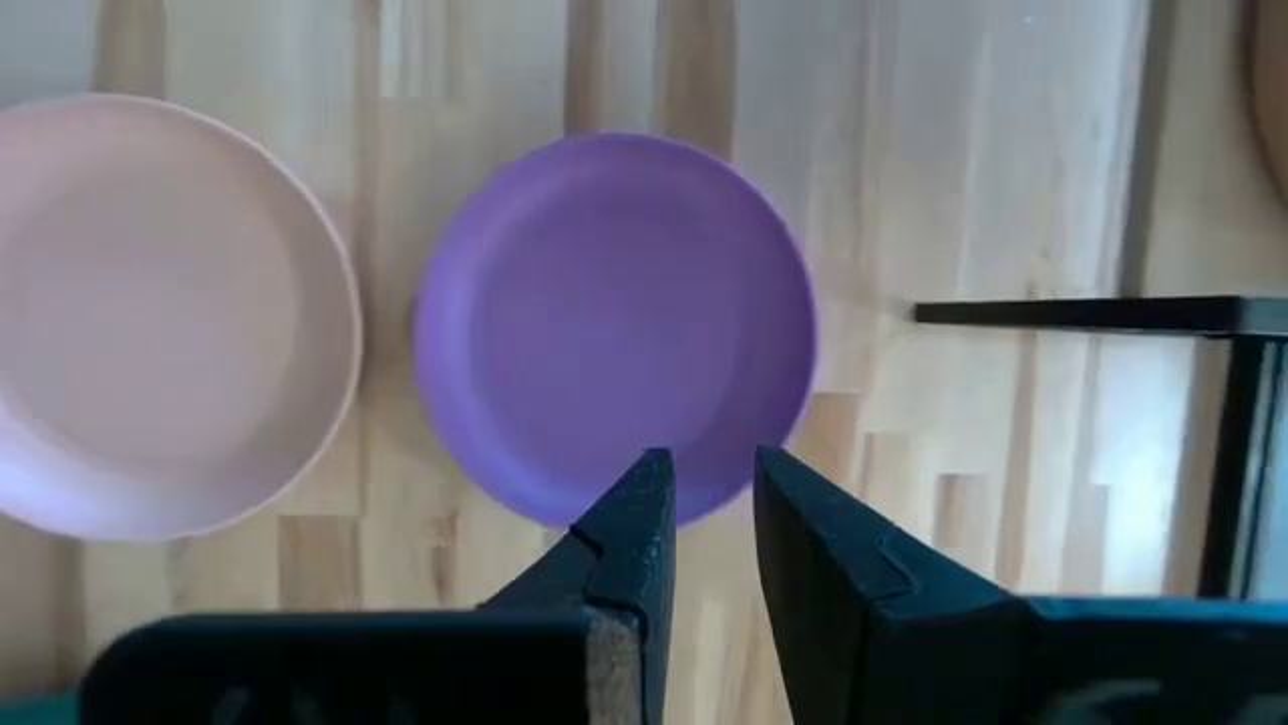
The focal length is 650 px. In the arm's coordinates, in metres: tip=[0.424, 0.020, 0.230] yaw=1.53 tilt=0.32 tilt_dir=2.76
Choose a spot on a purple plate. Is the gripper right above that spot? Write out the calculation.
Purple plate: pixel (616, 321)
Going straight down, the gripper lands at: (624, 374)
Error right in the image ≈ -0.004 m
Error up in the image ≈ 0.028 m
Image right, in the arm's axes = (cos(yaw), sin(yaw)) = (cos(1.53), sin(1.53)) = (0.041, 0.999)
Image up, in the arm's axes = (-sin(yaw), cos(yaw)) = (-0.999, 0.041)
Move = error right × image right + error up × image up = -0.004 × (0.041, 0.999) + 0.028 × (-0.999, 0.041) = (-0.028, -0.003) m
Goal = tip + move = (0.424, 0.020) + (-0.028, -0.003) = (0.396, 0.017) m
Distance to move = √((-0.028)² + (-0.003)²) = 0.028 m
Lined up (within 0.02 m)? 0.028 ≥ 0.02, so no
